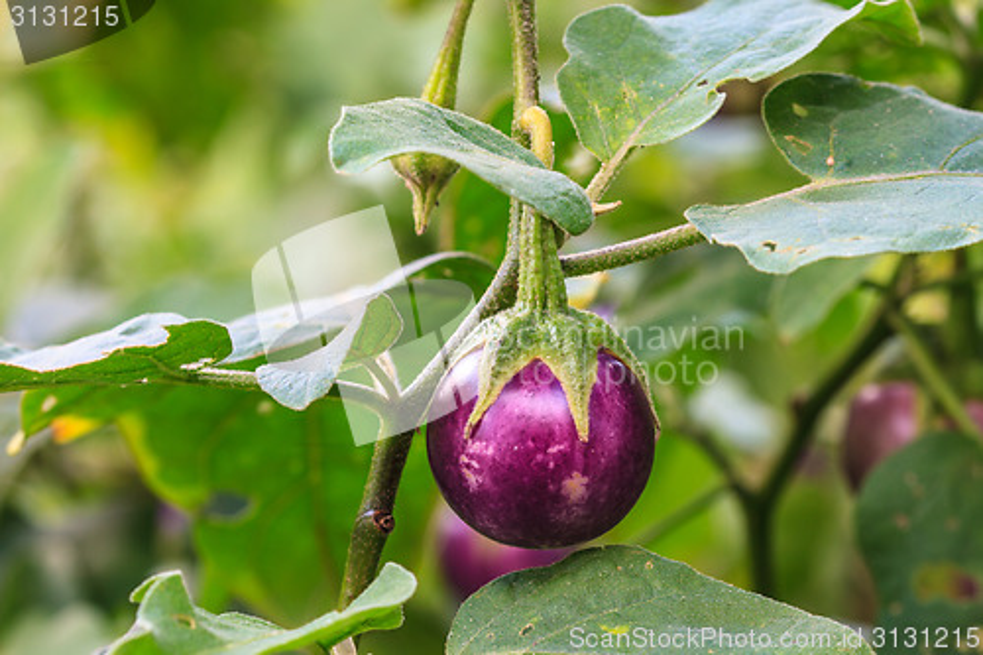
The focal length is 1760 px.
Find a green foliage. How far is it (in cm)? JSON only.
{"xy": [461, 148], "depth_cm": 38.0}
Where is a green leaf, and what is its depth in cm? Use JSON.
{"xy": [632, 610], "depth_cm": 40.6}
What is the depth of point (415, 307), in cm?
51.5
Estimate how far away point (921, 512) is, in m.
0.573
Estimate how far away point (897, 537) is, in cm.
57.2
